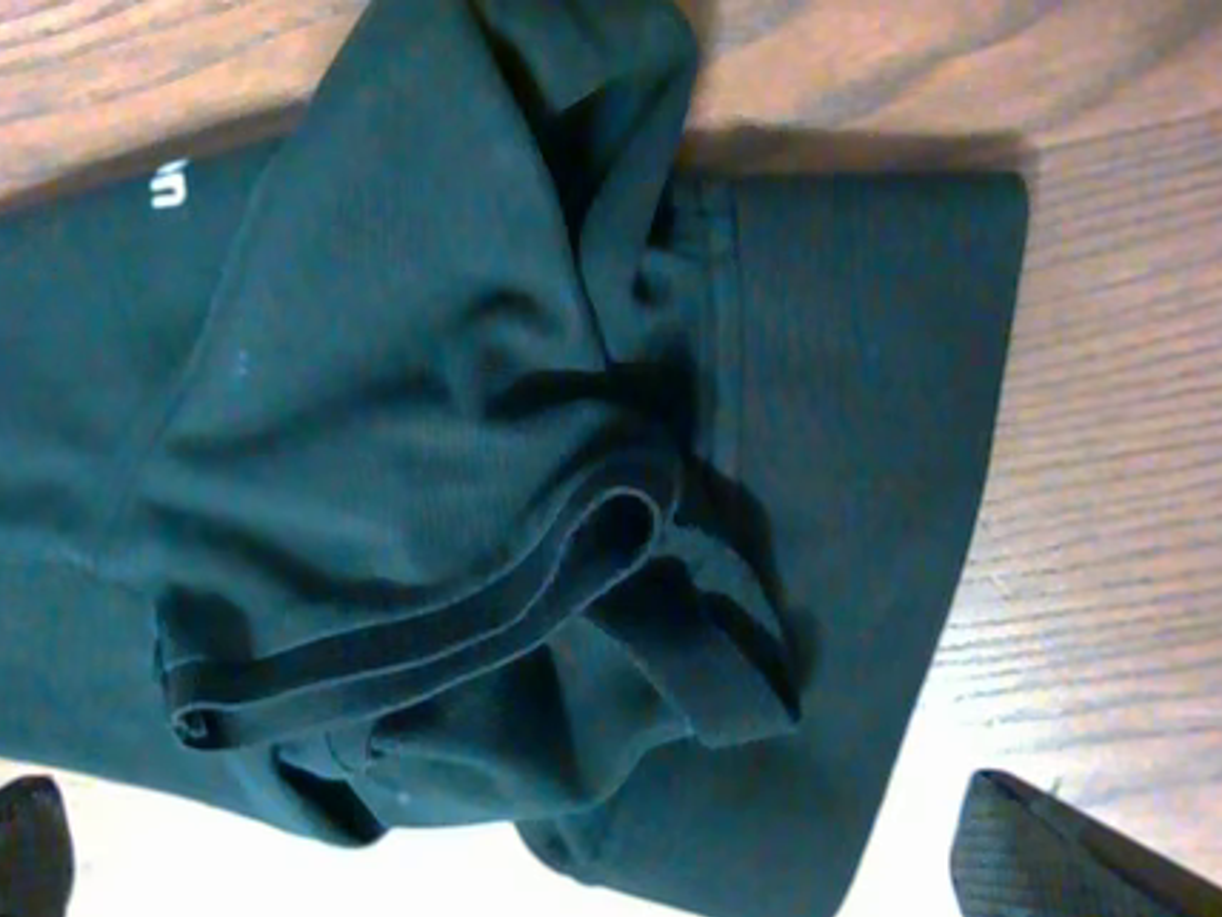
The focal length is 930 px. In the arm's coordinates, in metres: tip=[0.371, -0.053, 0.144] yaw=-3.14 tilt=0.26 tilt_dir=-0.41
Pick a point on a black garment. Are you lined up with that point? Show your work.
Black garment: pixel (446, 444)
Going straight down, the gripper lands at: (646, 480)
Gap right in the picture ≈ -0.052 m
Gap up in the picture ≈ 0.003 m
Picture right, in the arm's axes = (cos(yaw), sin(yaw)) = (cos(-3.14), sin(-3.14)) = (-1.000, -0.002)
Picture up, in the arm's axes = (-sin(yaw), cos(yaw)) = (0.002, -1.000)
Move = gap right · picture right + gap up · picture up = -0.052 · (-1.000, -0.002) + 0.003 · (0.002, -1.000) = (0.052, -0.003) m
Goal = tip + move = (0.371, -0.053) + (0.052, -0.003) = (0.423, -0.056) m
Length of the move = √(0.052² + (-0.003)²) = 0.052 m
Lined up (within 0.02 m)? 0.052 ≥ 0.02, so no
